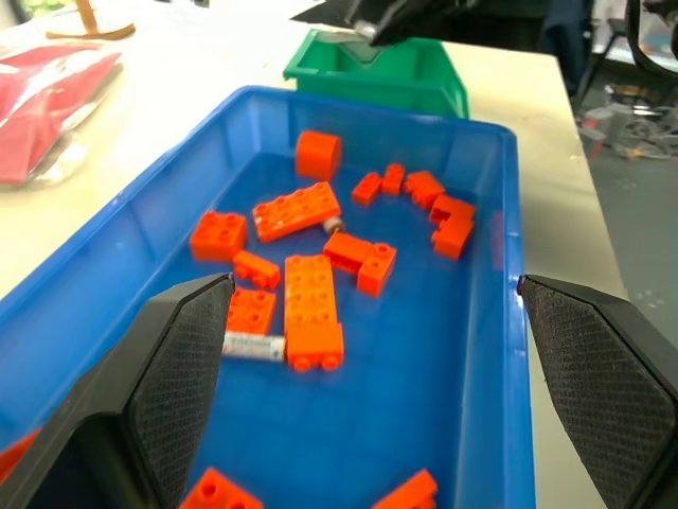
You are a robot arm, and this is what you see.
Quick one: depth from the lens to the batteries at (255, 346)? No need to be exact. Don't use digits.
Two hundred thirty millimetres.
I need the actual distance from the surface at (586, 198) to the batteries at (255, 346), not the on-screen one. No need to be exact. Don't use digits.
Three hundred twenty-eight millimetres.
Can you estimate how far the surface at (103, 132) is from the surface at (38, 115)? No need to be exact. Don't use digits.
Fifty-six millimetres.
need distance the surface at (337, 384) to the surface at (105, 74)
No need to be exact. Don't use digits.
Five hundred three millimetres.
